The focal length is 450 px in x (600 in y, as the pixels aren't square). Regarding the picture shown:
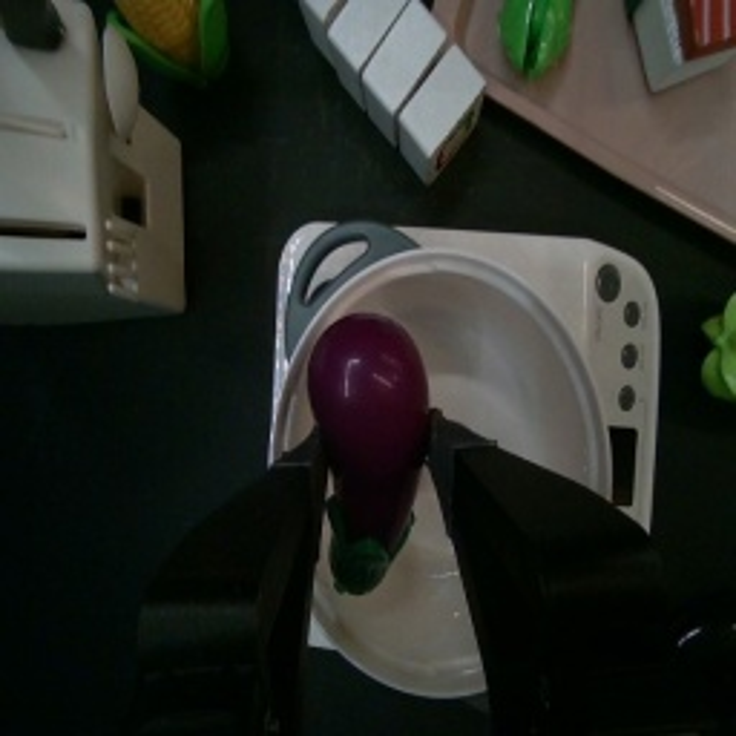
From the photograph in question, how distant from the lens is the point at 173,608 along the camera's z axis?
0.070m

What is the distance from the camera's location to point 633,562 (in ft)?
0.238

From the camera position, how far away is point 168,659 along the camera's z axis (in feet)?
0.225

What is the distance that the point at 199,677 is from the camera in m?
0.069

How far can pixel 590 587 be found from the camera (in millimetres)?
71

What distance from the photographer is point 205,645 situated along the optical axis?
69mm

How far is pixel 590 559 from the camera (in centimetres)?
7.3

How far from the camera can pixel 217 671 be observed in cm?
6.9

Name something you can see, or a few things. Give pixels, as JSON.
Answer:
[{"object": "white scale", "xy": [619, 303]}, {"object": "eggplant", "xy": [369, 398]}, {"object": "white bowl", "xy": [533, 346]}]
